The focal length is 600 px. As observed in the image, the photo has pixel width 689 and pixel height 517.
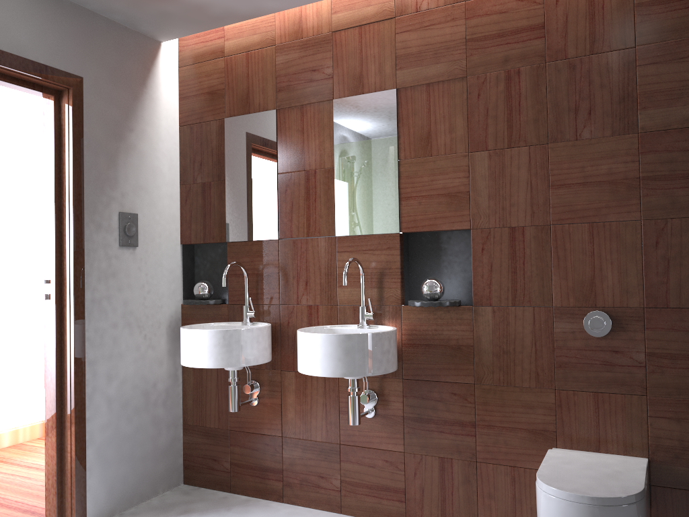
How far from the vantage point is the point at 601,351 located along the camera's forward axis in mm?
2227

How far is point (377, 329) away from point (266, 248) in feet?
2.41

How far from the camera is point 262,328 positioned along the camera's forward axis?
8.80 ft

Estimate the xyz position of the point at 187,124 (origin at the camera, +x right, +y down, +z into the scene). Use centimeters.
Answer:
(-84, -72, 318)

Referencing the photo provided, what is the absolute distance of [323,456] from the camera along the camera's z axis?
109 inches

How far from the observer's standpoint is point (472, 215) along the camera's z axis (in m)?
2.46

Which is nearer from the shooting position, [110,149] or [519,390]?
[519,390]

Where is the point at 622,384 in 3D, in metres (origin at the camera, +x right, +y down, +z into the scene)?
(1.02, 0.46, 2.19)

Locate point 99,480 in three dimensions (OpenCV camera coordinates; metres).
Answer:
(-1.10, 1.00, 2.69)

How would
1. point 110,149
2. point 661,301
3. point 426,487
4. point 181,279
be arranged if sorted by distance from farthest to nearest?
1. point 181,279
2. point 110,149
3. point 426,487
4. point 661,301

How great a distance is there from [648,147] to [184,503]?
2566mm

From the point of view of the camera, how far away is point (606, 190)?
7.31 ft

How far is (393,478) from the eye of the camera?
8.56 feet

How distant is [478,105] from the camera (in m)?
2.46

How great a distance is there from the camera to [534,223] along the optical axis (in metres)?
2.35

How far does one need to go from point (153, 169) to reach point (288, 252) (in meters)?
0.83

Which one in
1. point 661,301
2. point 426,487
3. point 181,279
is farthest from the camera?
point 181,279

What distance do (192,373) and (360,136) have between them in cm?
151

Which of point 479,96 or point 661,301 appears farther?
point 479,96

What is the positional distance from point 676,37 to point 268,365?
2.18 meters

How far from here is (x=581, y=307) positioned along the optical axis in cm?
226

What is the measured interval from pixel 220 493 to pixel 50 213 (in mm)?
1588
